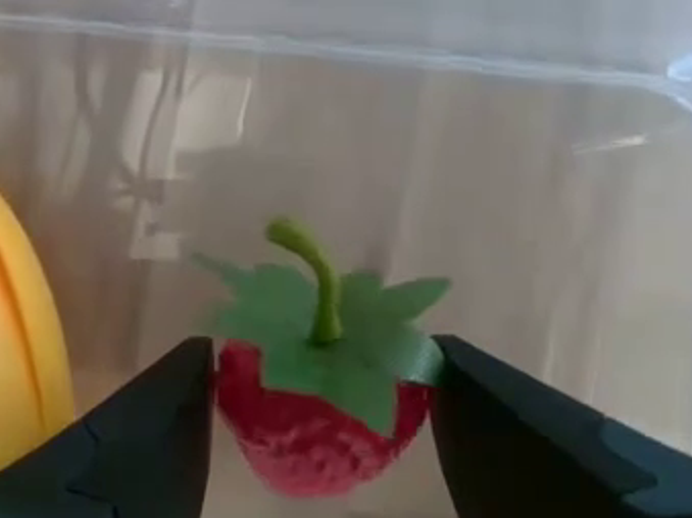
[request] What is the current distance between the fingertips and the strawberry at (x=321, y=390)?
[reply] 0.7 inches
